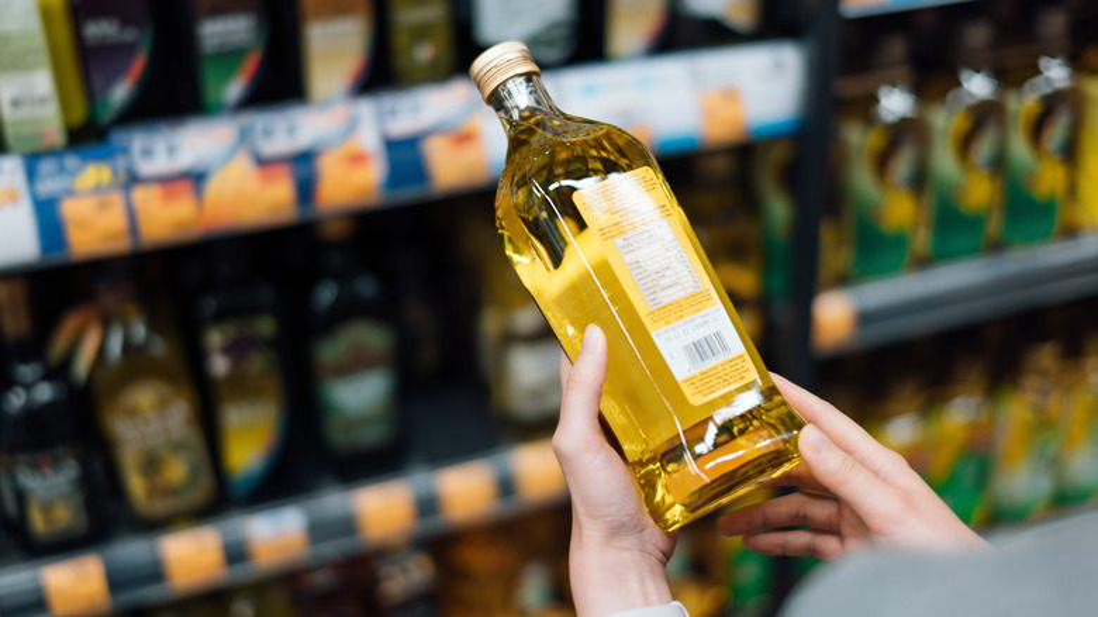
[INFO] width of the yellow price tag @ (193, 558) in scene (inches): 1.9
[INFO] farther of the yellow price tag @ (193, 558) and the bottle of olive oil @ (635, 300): yellow price tag
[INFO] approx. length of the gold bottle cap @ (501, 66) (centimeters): 3.4
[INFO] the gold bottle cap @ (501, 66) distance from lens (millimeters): 732
